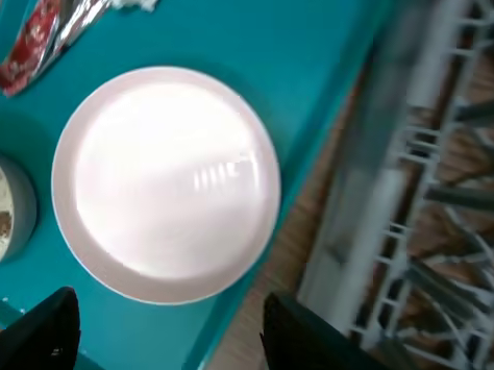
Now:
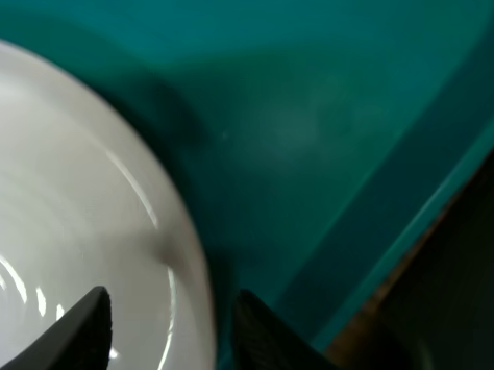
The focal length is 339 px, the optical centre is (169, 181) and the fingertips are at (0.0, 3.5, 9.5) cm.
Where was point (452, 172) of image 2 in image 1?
[347, 77]
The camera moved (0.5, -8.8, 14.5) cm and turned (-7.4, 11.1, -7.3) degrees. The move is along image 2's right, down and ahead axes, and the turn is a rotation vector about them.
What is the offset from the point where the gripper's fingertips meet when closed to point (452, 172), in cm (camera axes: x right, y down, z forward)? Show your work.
Match in image 1: (347, 77)
Lens distortion: small
Without the rotation = (347, 77) rotated by (7.4, -11.1, 7.3) degrees = (289, 57)
Shift in x = 289 - 452 = -163 px
Pixels from centre = 289 - 169 = 120 px
Depth = (focal length × move right - pixels from centre × move ahead) / shift = (339 × 0.5 - 120 × 14.5) / (-163) = (169.5 - 1740) / (-163) = -1570.5 / (-163) = 9.6 cm
Right of the camera = (x - centre x) × depth / focal length = (452 - 169) × 9.6 / 339 = 8.0 cm
Down from the camera = (y - centre y) × depth / focal length = (172 - 181) × 9.6 / 339 = -0.3 cm
Offset = (right, down, depth) - fingertips = (8.0, -0.3, 9.6) - (0.0, 3.5, 9.5) = (8.0, -3.8, 0.1) cm
Between the fingers? no
